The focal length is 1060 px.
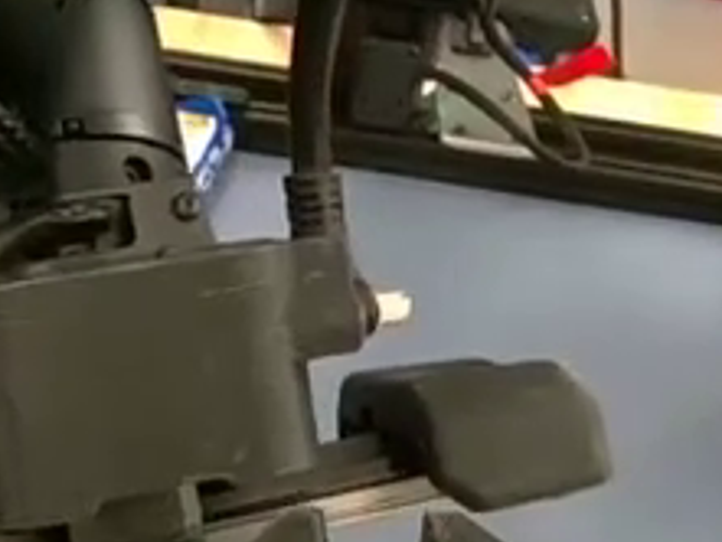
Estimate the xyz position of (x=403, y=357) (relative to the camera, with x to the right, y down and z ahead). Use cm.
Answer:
(1.6, 3.5, 42.2)

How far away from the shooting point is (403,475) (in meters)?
0.215

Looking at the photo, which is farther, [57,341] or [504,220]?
[504,220]

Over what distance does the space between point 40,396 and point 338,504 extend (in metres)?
0.079

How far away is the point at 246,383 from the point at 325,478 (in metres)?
0.066

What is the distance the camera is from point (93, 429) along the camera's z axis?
0.148 meters

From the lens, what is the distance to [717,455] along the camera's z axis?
40.2 cm

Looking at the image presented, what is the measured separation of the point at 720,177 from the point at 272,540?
0.529 metres

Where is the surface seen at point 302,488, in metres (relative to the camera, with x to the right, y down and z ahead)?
(-0.012, 0.043, 0.208)

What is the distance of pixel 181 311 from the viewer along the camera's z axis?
0.151 m

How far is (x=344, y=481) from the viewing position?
212 mm

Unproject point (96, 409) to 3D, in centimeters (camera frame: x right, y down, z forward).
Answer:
(-3.8, 2.0, 14.8)

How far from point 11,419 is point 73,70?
0.065 m

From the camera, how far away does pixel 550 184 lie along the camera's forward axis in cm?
55.9

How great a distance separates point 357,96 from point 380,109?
0.048 ft

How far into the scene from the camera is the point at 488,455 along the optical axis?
205 mm

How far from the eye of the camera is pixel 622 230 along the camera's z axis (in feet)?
1.794

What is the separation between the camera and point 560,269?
0.501 metres

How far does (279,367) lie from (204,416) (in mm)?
13
